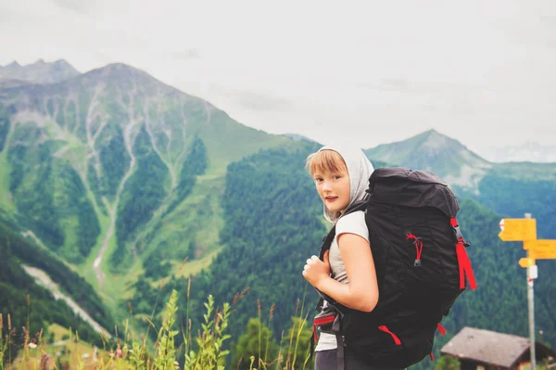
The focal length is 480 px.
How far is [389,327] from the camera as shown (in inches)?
75.5

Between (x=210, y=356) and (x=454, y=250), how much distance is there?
145 centimetres

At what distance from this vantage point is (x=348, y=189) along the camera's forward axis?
216 cm

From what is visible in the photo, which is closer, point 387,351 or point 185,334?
point 387,351

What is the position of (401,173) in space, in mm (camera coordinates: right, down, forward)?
(515, -46, 2004)

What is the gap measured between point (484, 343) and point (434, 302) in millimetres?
38636

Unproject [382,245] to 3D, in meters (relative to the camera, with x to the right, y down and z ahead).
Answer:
(0.41, 0.24, 1.89)

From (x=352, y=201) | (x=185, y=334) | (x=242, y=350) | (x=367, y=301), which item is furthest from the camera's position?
(x=242, y=350)

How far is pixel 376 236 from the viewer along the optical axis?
75.3 inches

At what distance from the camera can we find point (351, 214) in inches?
77.6

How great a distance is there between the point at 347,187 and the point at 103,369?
1774 millimetres

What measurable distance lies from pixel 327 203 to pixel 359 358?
0.68 metres

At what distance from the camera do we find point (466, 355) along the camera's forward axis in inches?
1383

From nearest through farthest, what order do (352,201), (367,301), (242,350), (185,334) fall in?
(367,301), (352,201), (185,334), (242,350)

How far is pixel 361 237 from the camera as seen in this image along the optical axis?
1872 millimetres

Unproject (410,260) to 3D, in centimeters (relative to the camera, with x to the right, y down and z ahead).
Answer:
(52, 29, 189)

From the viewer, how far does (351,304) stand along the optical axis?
1.85 metres

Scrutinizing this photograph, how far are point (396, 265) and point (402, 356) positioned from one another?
39 cm

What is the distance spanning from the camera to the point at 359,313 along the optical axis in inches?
75.8

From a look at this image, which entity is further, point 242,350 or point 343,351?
point 242,350

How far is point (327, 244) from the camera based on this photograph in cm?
209

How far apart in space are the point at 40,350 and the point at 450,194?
2645 mm

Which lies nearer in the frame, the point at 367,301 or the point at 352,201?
the point at 367,301
